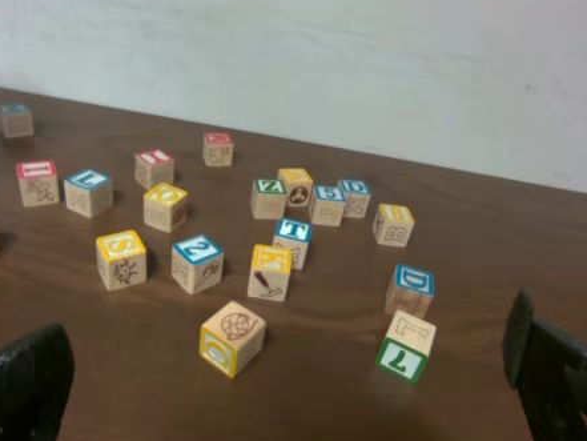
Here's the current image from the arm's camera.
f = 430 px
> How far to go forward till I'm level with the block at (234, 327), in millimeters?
145
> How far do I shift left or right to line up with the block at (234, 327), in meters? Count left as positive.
0.033
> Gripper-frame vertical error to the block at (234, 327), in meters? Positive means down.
0.113
